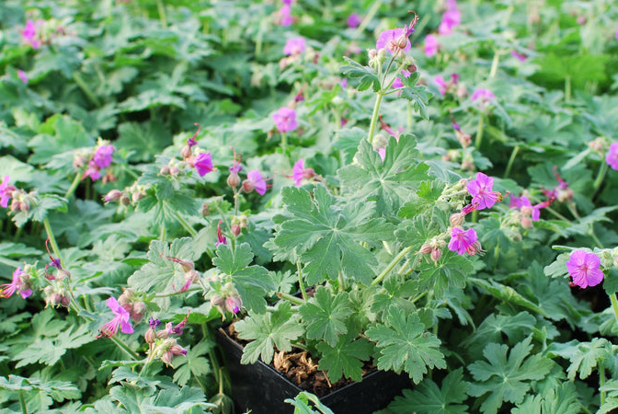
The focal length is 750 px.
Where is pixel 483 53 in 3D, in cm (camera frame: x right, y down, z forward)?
(86, -76, 366)

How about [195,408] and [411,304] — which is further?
[411,304]

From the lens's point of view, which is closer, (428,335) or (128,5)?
(428,335)

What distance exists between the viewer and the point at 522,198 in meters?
2.36

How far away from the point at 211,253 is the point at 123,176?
0.99 meters

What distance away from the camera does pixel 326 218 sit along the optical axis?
1757 mm

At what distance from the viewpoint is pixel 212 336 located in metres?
2.13

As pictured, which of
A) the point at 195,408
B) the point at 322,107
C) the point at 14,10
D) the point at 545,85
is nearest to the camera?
the point at 195,408

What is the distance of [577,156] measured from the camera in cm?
268

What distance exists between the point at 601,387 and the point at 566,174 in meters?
1.18

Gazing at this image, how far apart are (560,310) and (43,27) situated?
248 cm

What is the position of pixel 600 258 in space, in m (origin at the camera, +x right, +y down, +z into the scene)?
(0.67, 0.12, 1.68)

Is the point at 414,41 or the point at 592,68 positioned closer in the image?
the point at 592,68

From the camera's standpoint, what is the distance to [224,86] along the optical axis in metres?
3.66

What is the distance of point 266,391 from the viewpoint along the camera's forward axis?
1.98 metres

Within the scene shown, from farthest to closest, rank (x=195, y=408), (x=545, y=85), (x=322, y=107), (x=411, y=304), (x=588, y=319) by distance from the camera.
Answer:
(x=545, y=85) → (x=322, y=107) → (x=588, y=319) → (x=411, y=304) → (x=195, y=408)

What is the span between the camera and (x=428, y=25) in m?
4.49

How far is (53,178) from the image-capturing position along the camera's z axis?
273cm

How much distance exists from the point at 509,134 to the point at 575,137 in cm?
27

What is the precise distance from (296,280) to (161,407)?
0.53 metres

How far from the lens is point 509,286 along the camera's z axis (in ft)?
7.86

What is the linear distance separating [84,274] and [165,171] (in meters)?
0.49

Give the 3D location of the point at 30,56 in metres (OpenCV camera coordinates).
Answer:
(-1.35, -0.73, 3.81)
